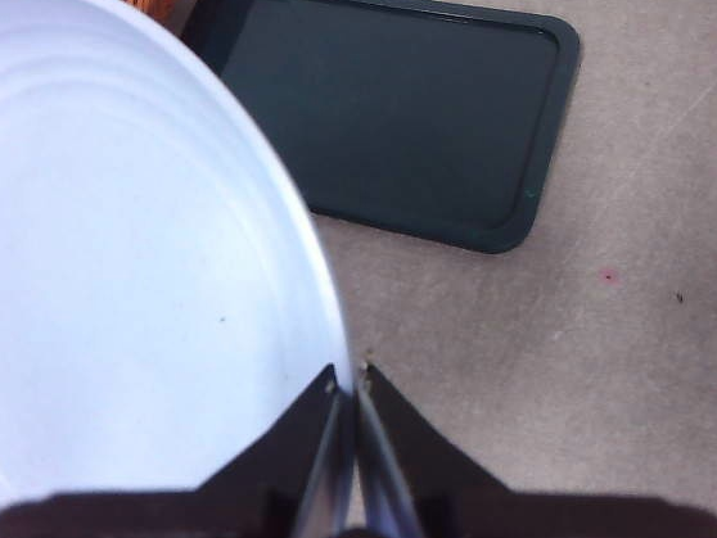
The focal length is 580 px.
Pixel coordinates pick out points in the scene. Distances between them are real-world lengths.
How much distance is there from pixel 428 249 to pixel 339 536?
0.278 m

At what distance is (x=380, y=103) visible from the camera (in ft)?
1.224

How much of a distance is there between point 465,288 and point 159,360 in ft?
0.662

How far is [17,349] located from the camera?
0.188m

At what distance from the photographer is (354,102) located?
376mm

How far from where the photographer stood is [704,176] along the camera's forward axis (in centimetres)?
33.2

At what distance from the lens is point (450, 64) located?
1.226 feet

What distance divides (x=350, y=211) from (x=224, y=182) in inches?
8.03

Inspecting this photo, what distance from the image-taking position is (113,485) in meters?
0.184

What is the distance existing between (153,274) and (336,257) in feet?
0.624

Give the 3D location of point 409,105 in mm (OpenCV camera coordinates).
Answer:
(32, -104, 370)

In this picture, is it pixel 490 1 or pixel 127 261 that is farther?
pixel 490 1

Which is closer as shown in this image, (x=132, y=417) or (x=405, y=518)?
(x=405, y=518)

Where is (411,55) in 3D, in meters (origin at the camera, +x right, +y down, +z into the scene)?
(0.035, -0.140, 0.380)

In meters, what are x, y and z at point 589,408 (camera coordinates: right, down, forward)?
(0.120, 0.073, 0.305)

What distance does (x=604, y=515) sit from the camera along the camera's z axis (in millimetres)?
56

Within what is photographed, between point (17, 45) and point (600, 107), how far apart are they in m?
0.313

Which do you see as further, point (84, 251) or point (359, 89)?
point (359, 89)

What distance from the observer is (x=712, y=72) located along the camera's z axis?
0.350m

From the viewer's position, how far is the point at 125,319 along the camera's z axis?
0.175 m

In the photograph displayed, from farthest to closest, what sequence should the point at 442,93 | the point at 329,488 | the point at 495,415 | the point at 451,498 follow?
the point at 442,93 > the point at 495,415 > the point at 329,488 > the point at 451,498

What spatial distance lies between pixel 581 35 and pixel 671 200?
0.399 feet

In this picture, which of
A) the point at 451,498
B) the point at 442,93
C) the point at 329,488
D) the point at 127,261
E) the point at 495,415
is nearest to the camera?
the point at 451,498
